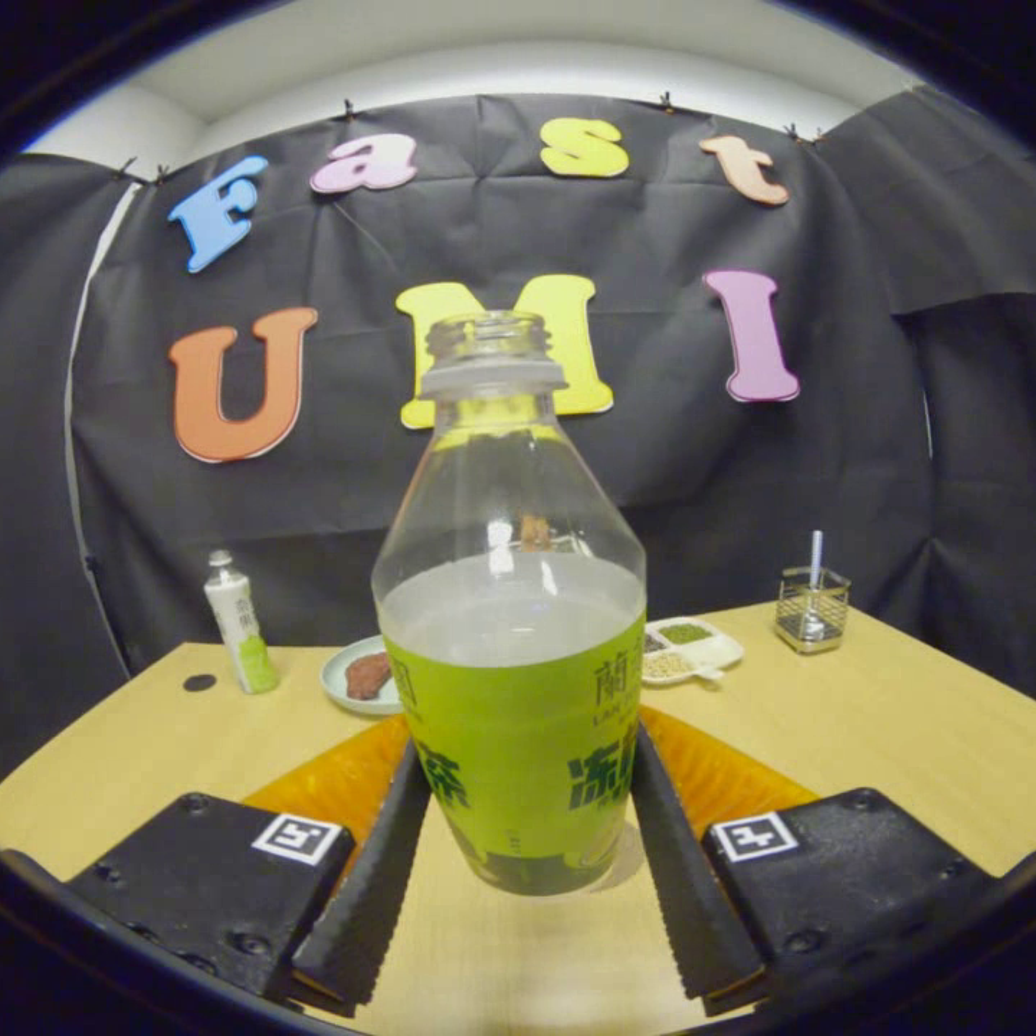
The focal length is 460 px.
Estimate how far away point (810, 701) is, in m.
0.389
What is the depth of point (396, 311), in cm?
65.8
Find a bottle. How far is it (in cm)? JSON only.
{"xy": [511, 599], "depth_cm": 8.2}
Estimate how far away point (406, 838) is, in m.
0.079
